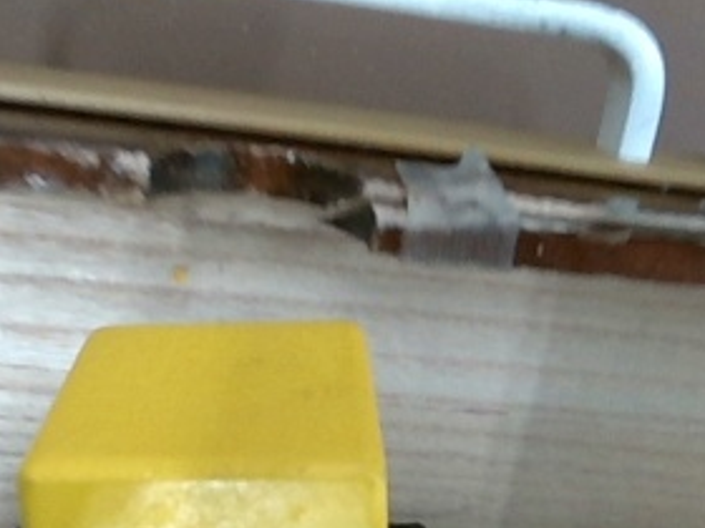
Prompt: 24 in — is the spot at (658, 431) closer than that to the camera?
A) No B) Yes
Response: B

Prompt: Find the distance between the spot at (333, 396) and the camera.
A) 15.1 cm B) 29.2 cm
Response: A

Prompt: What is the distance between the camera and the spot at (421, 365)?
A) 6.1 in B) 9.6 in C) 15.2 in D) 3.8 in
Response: B

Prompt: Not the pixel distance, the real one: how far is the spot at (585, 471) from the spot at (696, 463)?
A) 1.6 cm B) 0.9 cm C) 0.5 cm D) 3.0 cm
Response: D

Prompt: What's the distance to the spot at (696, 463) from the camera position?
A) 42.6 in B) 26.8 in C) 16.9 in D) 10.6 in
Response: D

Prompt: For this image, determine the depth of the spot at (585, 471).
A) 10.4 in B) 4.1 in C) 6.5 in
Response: A

